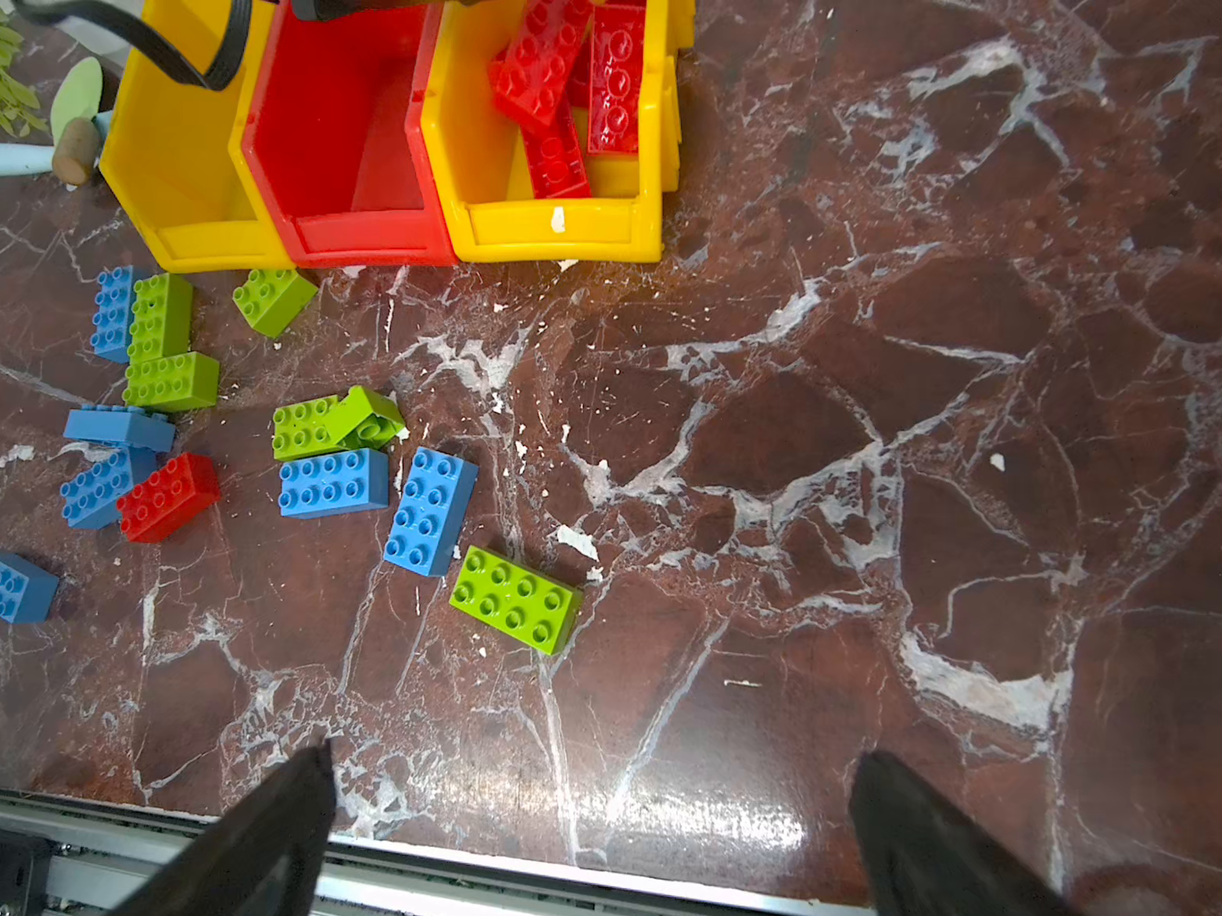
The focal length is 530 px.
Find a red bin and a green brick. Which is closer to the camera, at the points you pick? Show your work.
Red bin: at (336, 154), depth ≈ 35.9 cm
Green brick: at (524, 603), depth ≈ 27.2 cm
Compare the depths: 27.2 < 35.9
Closer: green brick
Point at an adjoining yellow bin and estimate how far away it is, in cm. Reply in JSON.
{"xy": [175, 170], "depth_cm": 37.8}
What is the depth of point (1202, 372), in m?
0.224
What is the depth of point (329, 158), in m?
0.352
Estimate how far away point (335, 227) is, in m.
0.322
